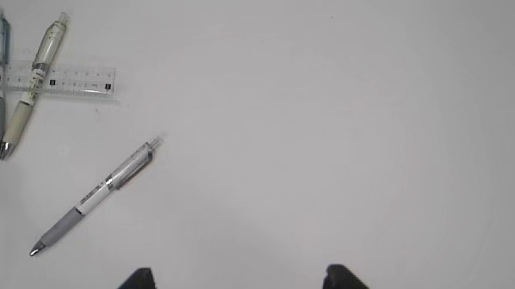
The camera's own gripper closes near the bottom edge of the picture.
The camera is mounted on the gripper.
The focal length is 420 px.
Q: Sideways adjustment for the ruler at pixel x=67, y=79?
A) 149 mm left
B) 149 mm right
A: A
